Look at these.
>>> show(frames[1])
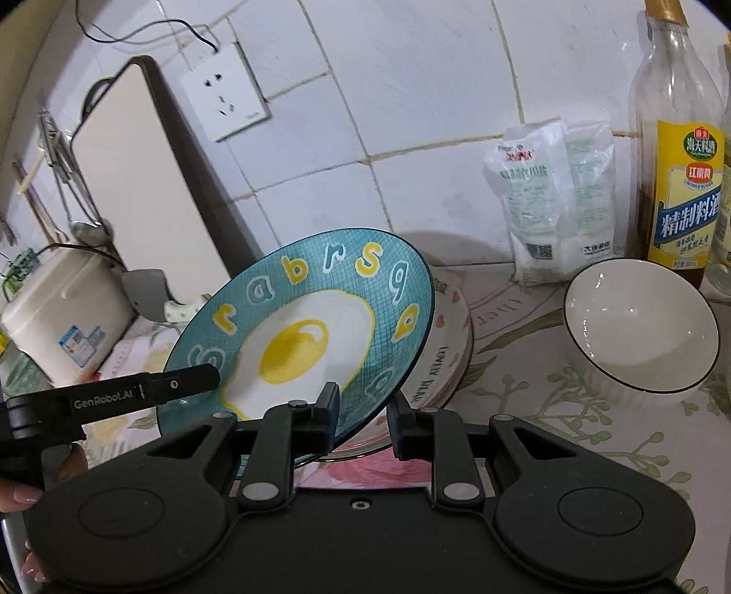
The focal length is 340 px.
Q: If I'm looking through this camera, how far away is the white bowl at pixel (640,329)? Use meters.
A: 0.193 m
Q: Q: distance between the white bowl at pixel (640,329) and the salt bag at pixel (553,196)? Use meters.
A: 0.123 m
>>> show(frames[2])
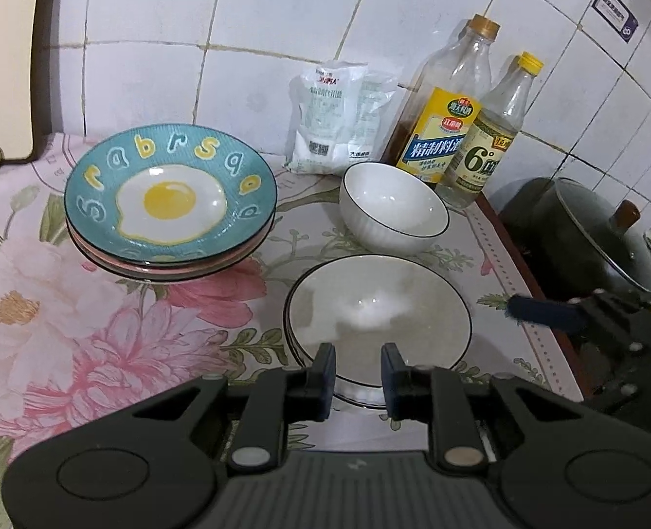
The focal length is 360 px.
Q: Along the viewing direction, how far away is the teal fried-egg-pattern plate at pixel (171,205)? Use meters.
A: 0.309 m
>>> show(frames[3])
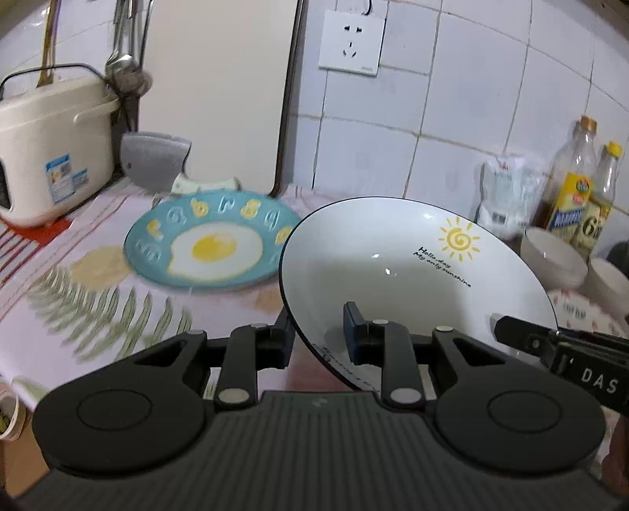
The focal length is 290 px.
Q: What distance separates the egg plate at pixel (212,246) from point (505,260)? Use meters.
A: 0.297 m
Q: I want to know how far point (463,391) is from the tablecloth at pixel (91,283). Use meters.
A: 0.333 m
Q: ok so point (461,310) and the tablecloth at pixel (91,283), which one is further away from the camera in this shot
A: the tablecloth at pixel (91,283)
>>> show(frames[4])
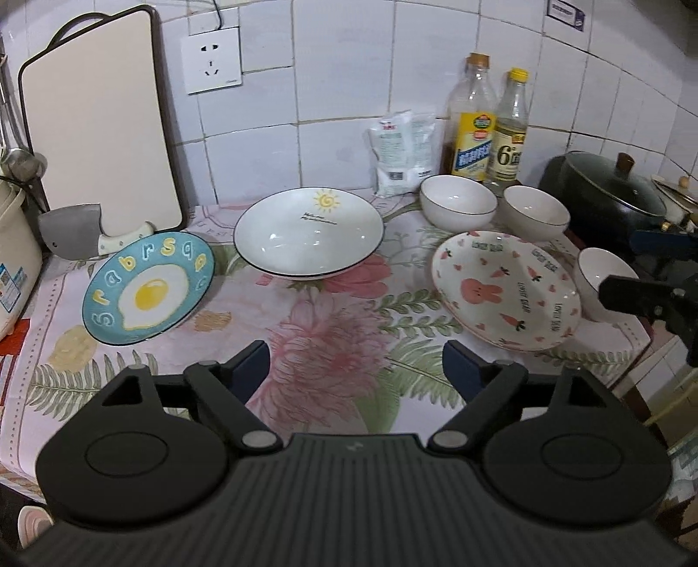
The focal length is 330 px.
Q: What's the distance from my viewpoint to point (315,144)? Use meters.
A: 0.497 m
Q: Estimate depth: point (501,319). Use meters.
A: 0.346 m
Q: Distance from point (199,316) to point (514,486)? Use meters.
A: 0.370 m
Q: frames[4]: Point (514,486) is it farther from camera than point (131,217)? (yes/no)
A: no
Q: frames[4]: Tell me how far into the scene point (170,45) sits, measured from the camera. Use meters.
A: 0.322 m
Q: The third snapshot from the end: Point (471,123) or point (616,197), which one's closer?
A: point (471,123)
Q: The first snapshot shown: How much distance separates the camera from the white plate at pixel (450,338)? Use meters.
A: 0.220 m
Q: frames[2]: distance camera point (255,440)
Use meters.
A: 0.066 m
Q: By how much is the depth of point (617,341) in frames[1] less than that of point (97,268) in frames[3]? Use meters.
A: 0.064 m
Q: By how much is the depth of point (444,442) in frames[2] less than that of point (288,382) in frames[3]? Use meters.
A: 0.138 m
